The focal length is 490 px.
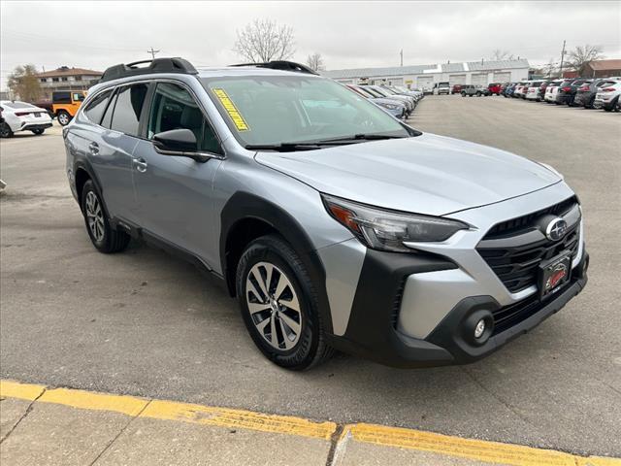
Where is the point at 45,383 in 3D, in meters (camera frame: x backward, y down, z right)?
(-2.97, 0.91, -1.61)

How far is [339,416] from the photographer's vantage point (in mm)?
2559

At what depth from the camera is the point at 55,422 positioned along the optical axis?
103 inches

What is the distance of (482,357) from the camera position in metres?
2.29

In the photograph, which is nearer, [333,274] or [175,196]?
[333,274]

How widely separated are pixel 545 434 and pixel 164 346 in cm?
235

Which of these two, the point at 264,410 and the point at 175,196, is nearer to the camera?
the point at 264,410

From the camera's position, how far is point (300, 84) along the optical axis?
12.7 feet

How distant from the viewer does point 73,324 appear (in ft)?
12.1

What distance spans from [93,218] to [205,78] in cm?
253

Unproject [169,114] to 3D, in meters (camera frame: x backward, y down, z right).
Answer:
(-3.71, -0.90, -1.07)

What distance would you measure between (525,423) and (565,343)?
0.91 m

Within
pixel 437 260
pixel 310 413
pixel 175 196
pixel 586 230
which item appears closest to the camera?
pixel 437 260

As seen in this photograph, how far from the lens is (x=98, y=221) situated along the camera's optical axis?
5133 millimetres

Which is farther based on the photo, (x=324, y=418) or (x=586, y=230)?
(x=586, y=230)

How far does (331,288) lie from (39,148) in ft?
54.9

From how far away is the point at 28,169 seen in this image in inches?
461

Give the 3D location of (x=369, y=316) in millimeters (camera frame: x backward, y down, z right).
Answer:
(-2293, 388, 275)

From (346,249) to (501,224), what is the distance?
73 centimetres

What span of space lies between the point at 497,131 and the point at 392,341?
575 inches

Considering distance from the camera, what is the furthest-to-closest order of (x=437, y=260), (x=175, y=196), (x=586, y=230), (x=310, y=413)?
(x=586, y=230) > (x=175, y=196) > (x=310, y=413) > (x=437, y=260)

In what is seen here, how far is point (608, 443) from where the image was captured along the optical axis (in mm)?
2271

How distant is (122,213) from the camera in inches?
174
